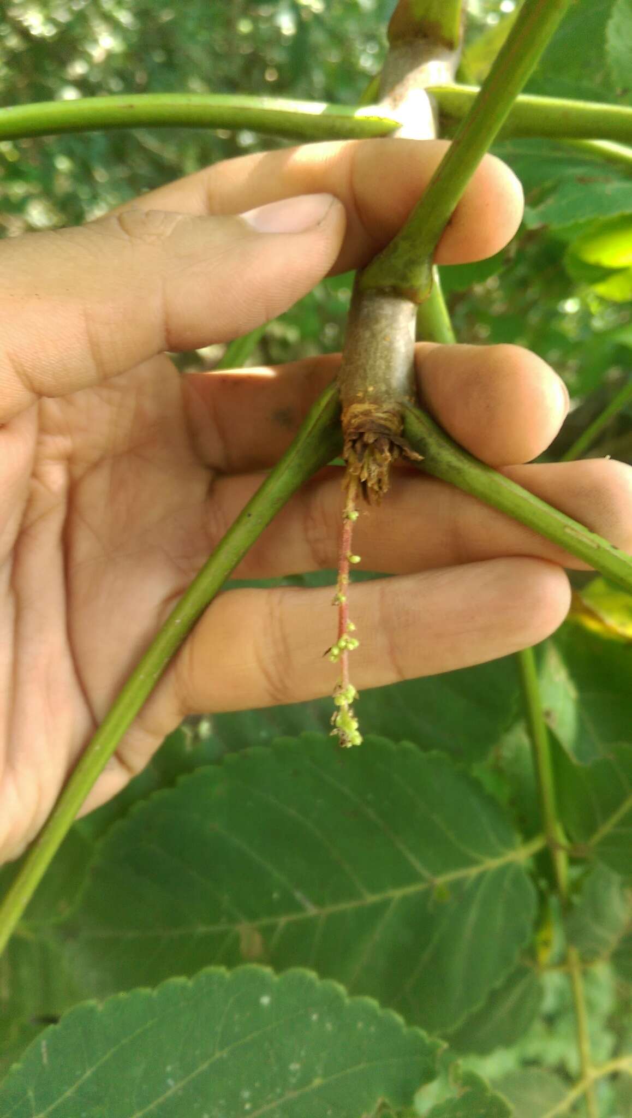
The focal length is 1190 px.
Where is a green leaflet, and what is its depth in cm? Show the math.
Pixel: (313, 879)
Edges: (88, 882), (528, 879)
Span in the image = √((528 − 88)² + (882 − 879)²) = 440 px
Actual span ≈ 9.6 cm
Distance = focal length × actual span / span in the image = 1190 × 9.6 / 440 = 26.0 cm
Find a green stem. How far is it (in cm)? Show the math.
Pixel: (543, 769)
Edges: (525, 648), (565, 903)
Span in the image = √((565 − 525)² + (903 − 648)²) = 258 px
Actual span ≈ 5.9 cm
Distance = focal length × actual span / span in the image = 1190 × 5.9 / 258 = 27.2 cm
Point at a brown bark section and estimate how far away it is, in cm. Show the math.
Pixel: (389, 311)
Edges: (366, 495), (419, 39)
Span in the image = √((419 − 366)² + (495 − 39)²) = 459 px
Actual span ≈ 8.2 cm
Distance = focal length × actual span / span in the image = 1190 × 8.2 / 459 = 21.3 cm
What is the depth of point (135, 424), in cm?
26.2
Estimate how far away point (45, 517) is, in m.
0.251
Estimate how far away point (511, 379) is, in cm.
20.5
